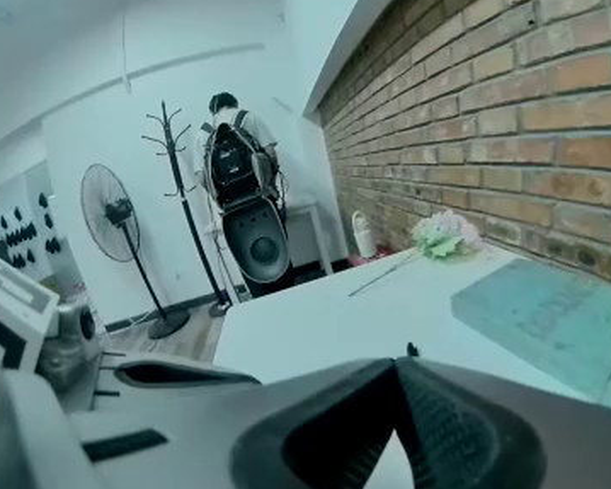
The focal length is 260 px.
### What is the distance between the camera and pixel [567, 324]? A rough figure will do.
approx. 18 cm

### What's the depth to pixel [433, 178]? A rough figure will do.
approx. 67 cm

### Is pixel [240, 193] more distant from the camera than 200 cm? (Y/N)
N

